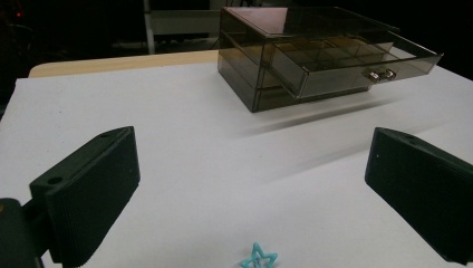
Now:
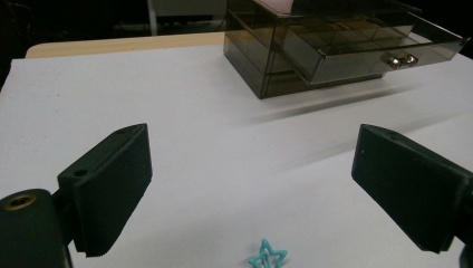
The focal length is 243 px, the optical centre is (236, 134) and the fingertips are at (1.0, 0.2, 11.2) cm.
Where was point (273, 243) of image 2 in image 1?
[264, 246]
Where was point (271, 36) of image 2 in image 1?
[261, 54]
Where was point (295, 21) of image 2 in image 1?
[283, 40]
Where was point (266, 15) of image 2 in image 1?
[255, 35]
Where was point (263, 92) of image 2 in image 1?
[255, 106]
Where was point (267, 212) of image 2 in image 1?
[258, 218]
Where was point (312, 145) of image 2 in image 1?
[303, 155]
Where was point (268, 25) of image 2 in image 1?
[258, 43]
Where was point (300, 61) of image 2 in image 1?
[287, 77]
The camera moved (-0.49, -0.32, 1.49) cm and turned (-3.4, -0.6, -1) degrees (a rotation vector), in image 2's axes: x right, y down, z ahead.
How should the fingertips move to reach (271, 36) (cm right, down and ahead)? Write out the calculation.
In image 1: (261, 54)
Lens distortion: small
Without the rotation = (261, 54) rotated by (3.4, 0.6, 1) degrees = (266, 38)
Disparity in x = 266 - 271 = -5 px, too small to triangulate
Depth by eye ≈ 26.9 cm
Right of the camera = (x - centre x) * depth / focal length = (271 - 236) * 26.9 / 243 = 3.9 cm
Down from the camera = (y - centre y) * depth / focal length = (36 - 134) * 26.9 / 243 = -10.8 cm
From the fingertips = (right, down, depth) - fingertips = (3.9, -10.8, 26.9) - (1.0, 0.2, 11.2) = (2.9, -11.0, 15.7) cm
If I closed now, would that point be between the fingertips? no
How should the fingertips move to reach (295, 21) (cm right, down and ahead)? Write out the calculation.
In image 1: (283, 40)
Lens distortion: small
Without the rotation = (283, 40) rotated by (3.4, 0.6, 1) degrees = (289, 24)
Disparity in x = 289 - 295 = -6 px, too small to triangulate
Depth by eye ≈ 26.1 cm
Right of the camera = (x - centre x) * depth / focal length = (295 - 236) * 26.1 / 243 = 6.3 cm
Down from the camera = (y - centre y) * depth / focal length = (21 - 134) * 26.1 / 243 = -12.1 cm
From the fingertips = (right, down, depth) - fingertips = (6.3, -12.1, 26.1) - (1.0, 0.2, 11.2) = (5.3, -12.3, 14.9) cm
If I closed now, would that point be between the fingertips? no
